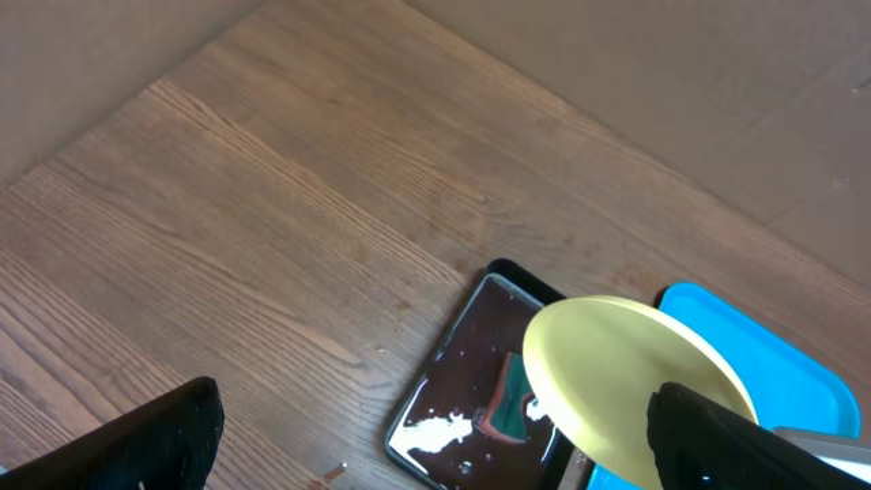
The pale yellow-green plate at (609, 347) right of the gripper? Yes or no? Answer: yes
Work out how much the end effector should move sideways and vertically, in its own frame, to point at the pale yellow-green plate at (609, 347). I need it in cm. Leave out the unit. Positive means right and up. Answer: 13.6, -15.3
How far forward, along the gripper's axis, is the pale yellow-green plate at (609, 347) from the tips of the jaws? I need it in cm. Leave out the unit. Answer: 20.7
